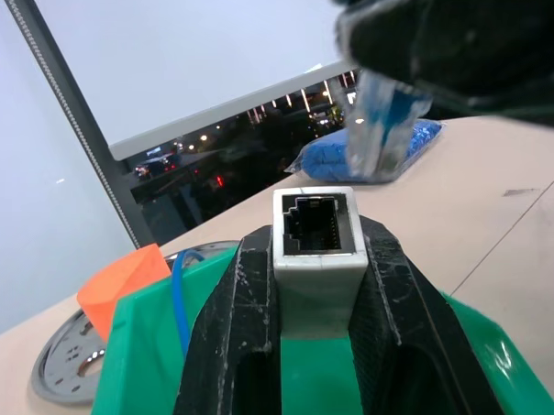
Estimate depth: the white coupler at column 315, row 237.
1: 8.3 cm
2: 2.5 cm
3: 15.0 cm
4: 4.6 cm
1: 8.3 cm
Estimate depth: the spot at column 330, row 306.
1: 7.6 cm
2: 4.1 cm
1: 7.6 cm
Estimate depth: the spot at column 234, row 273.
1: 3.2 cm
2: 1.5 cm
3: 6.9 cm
3: 6.9 cm
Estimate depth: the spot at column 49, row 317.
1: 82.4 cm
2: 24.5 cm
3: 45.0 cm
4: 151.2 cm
3: 45.0 cm
